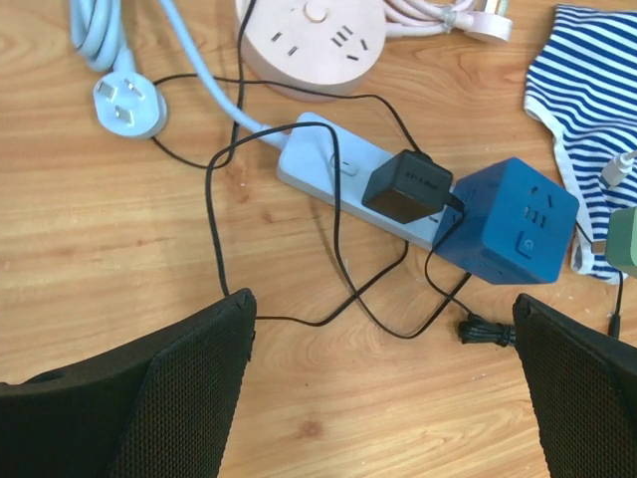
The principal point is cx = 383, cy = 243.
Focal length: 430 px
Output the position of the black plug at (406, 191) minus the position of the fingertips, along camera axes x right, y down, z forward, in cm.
(1.3, -4.7, 8.6)
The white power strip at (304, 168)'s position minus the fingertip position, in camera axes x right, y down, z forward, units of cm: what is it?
(-4.8, -6.4, 11.5)
